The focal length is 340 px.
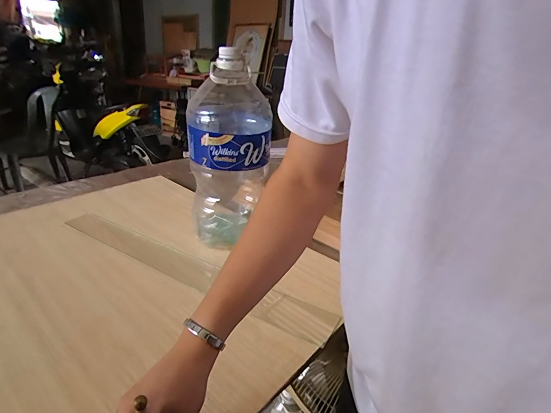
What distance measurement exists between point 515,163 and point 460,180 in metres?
0.03

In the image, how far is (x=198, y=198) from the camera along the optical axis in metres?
0.77

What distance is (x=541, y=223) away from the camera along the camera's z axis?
0.522 ft

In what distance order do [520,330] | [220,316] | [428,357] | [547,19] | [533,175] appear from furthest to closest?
1. [220,316]
2. [428,357]
3. [520,330]
4. [533,175]
5. [547,19]

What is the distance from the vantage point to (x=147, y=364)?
481mm

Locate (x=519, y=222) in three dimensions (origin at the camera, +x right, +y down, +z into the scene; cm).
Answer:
(12.1, 0.8, 16.7)

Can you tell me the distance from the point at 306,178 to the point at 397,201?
16.8 cm

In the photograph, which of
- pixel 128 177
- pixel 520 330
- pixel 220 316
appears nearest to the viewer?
pixel 520 330

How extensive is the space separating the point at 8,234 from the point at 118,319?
1.288ft

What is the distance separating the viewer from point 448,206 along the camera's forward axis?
0.19 meters

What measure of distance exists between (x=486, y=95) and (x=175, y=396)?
0.35 metres

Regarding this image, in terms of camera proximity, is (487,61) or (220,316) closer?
(487,61)

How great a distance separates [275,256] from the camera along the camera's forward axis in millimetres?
398

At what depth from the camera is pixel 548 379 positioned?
17.4 centimetres

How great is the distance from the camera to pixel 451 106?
0.18 m

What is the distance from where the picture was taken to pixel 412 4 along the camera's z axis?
19.5cm

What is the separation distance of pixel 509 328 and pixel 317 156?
0.844 ft

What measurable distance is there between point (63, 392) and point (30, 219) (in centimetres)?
52.0

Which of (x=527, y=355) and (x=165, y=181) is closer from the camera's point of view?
(x=527, y=355)

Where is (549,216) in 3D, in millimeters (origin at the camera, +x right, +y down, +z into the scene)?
(126, 5, 156)

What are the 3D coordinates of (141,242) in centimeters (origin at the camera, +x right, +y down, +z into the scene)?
(-30.2, 8.1, 76.7)

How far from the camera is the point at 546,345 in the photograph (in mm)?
171

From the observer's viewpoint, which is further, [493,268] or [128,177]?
[128,177]
